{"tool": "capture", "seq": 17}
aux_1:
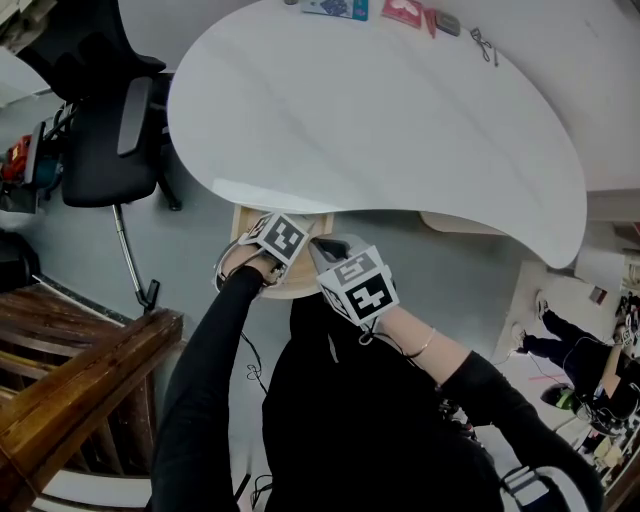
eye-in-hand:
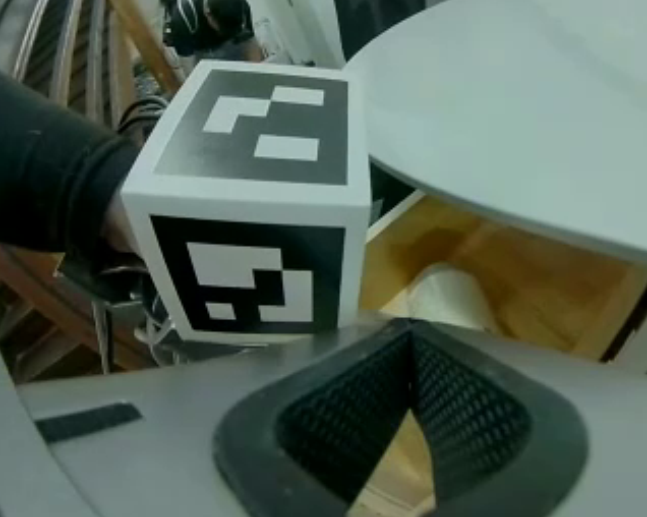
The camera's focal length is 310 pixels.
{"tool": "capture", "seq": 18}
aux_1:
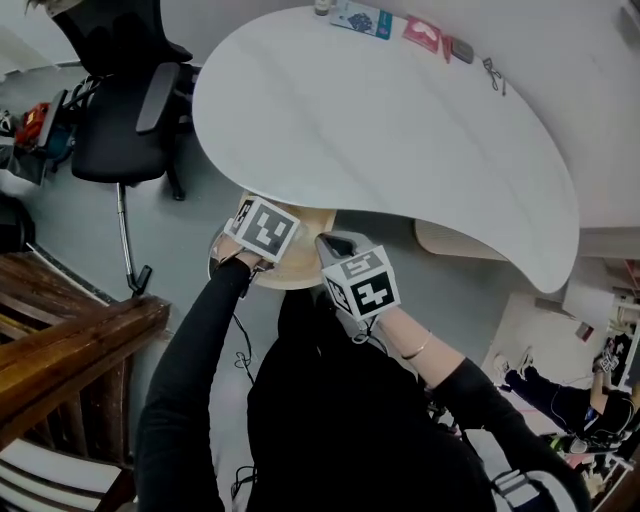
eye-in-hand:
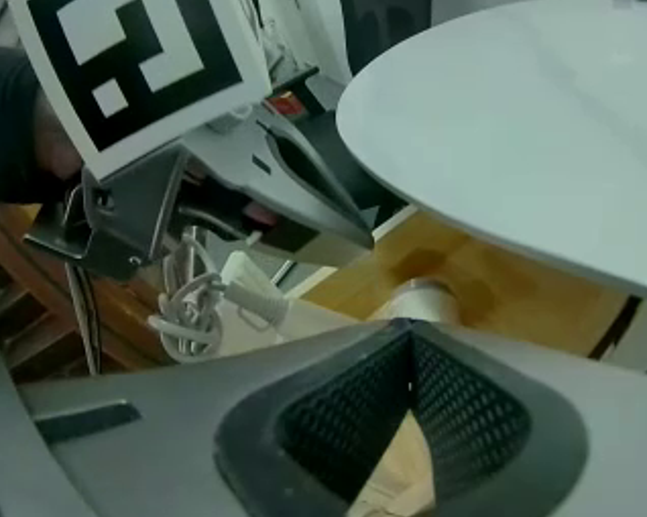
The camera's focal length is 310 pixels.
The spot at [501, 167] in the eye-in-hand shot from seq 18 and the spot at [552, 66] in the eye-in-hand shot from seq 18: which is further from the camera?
the spot at [552, 66] in the eye-in-hand shot from seq 18

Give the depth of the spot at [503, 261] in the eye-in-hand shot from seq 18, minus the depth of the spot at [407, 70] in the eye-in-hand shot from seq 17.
13.8 centimeters

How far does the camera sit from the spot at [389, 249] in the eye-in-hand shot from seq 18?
34.0 centimeters

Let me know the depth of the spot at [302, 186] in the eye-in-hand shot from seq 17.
8.0 centimeters

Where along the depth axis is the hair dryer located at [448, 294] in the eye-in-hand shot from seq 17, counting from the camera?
24.5 centimeters

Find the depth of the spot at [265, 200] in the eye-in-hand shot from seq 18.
12.3 centimeters

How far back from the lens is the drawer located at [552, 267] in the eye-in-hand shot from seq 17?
27.1 centimeters

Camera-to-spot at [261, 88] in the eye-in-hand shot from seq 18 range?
8.3 centimeters

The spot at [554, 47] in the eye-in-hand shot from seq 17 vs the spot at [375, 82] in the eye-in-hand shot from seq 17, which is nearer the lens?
the spot at [554, 47] in the eye-in-hand shot from seq 17

